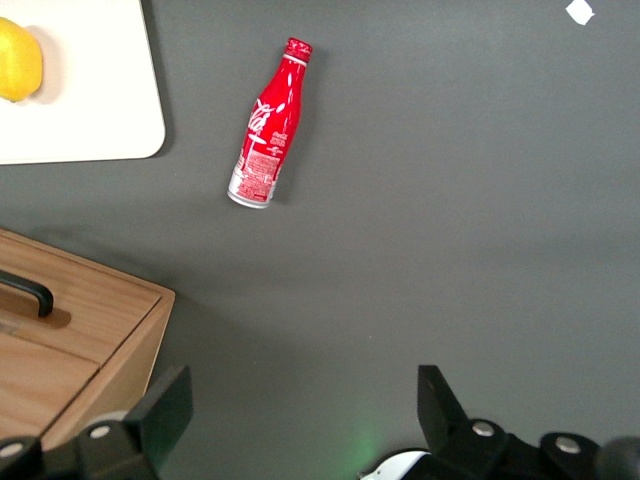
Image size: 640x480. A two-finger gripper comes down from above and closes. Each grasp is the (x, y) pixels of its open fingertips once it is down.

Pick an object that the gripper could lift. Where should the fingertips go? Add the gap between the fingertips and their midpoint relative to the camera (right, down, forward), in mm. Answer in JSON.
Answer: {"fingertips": [[244, 113], [303, 137]], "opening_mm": 72, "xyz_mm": [-58, -131, 440]}

